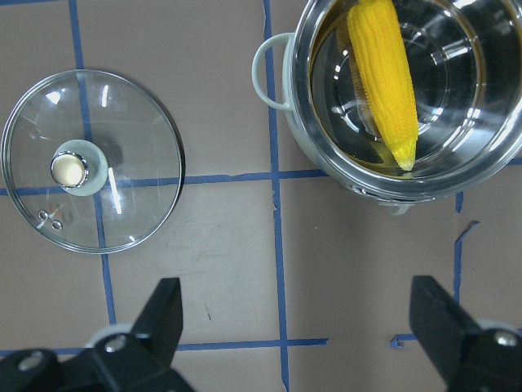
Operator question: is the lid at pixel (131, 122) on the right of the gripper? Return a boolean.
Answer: False
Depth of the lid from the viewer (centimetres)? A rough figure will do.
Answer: 49
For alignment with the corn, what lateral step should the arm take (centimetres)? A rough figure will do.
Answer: 10 right
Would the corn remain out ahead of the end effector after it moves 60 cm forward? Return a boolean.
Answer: False
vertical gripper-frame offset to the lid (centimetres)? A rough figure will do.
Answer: 6 up
